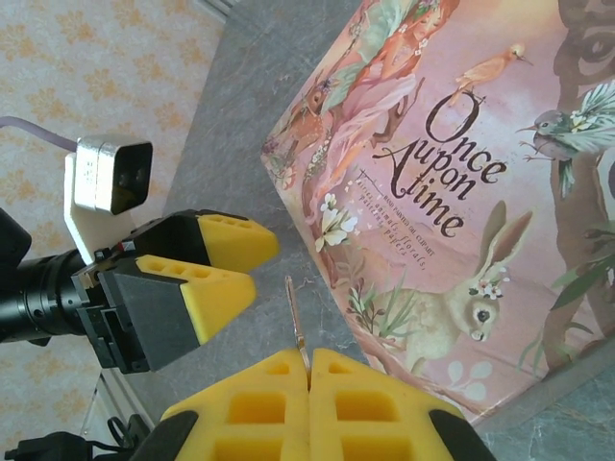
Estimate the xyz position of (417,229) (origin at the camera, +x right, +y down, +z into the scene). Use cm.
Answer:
(5.1, 0.1, 17.9)

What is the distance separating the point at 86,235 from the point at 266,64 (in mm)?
412

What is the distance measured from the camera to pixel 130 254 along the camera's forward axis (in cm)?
23.0

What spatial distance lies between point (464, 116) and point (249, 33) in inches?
22.03

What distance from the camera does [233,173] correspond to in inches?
20.78

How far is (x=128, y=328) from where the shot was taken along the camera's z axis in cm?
20.0

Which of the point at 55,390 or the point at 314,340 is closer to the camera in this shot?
the point at 314,340

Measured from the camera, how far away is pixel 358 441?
59 mm

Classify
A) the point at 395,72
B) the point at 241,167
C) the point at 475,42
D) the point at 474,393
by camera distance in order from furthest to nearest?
the point at 241,167, the point at 395,72, the point at 475,42, the point at 474,393

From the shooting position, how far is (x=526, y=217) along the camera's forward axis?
0.471 ft

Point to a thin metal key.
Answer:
(301, 340)

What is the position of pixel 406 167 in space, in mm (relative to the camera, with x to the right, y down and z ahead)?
(50, -31, 195)

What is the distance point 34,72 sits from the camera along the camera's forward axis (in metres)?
0.598

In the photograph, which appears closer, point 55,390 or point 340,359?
point 340,359

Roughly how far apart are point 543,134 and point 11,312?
0.314 meters

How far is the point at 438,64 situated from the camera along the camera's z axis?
19.7cm

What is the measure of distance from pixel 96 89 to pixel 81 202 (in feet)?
1.813

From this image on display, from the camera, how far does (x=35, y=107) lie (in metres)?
0.603
